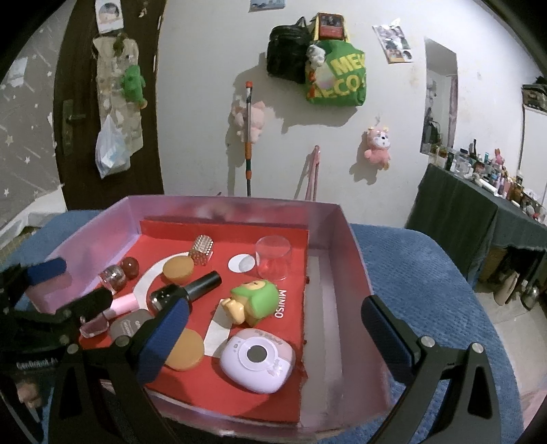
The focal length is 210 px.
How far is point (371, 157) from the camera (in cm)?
101.8
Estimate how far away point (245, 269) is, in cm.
23.6
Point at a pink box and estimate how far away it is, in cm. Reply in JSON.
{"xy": [346, 387], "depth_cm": 11.7}
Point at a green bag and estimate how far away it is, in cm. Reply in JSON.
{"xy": [342, 74], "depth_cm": 75.1}
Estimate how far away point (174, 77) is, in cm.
94.0
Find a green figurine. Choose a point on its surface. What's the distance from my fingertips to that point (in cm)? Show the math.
Where the fingertips would meet: at (276, 294), depth ≈ 12.9 cm
Green figurine: at (251, 301), depth ≈ 15.6 cm
Ahead = object depth - fingertip depth = 15.6 - 12.9 = 2.7 cm
Right of the fingertips ≈ -1.8 cm
Down from the fingertips ≈ 1.3 cm
Distance = sqrt(ahead^2 + right^2 + down^2) = sqrt(2.7^2 + (-1.8)^2 + 1.3^2) = 3.5 cm
